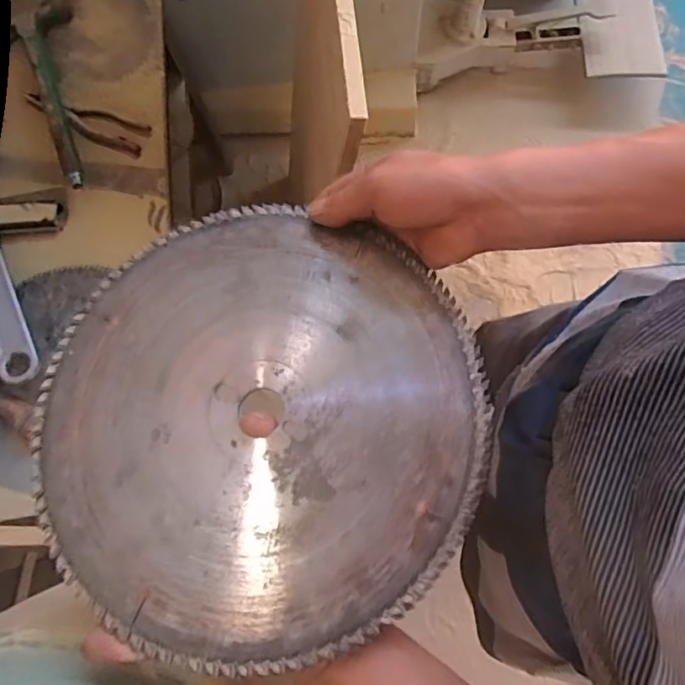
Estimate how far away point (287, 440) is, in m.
0.358
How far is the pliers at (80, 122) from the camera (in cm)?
80.8
